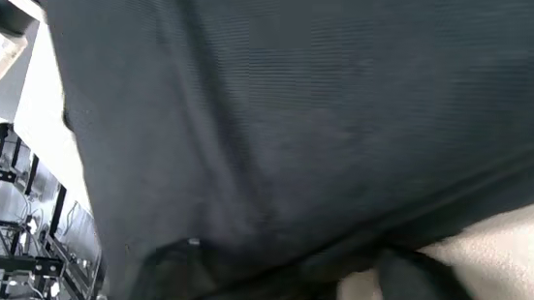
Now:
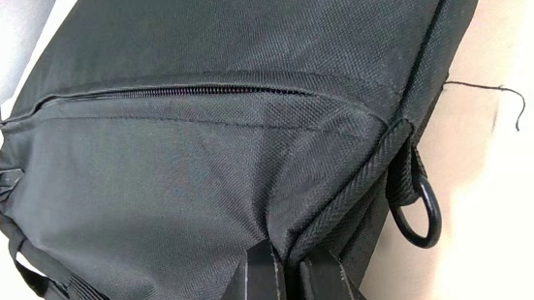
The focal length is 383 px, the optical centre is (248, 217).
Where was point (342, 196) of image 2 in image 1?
moved
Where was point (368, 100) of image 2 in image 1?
moved
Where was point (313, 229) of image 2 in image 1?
moved
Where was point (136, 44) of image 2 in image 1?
out of view
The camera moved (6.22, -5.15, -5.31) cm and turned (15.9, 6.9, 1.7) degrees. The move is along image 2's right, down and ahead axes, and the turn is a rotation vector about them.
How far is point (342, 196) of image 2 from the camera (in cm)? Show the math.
Match in image 1: it moved, so can't triangulate
Depth ≈ 8.7 cm
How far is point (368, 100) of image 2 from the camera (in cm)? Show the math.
Match in image 1: it moved, so can't triangulate
Depth ≈ 9.0 cm
